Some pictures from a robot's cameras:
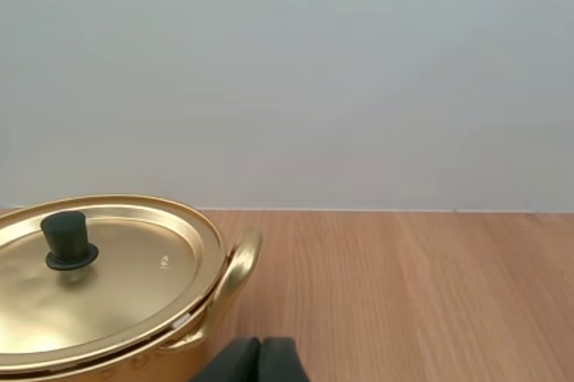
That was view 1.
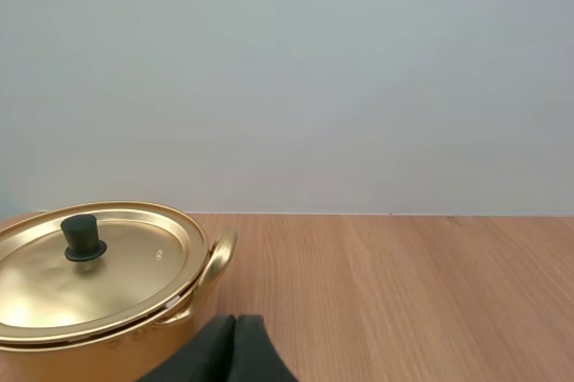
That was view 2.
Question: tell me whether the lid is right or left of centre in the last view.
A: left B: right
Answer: A

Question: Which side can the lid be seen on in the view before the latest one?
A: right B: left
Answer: B

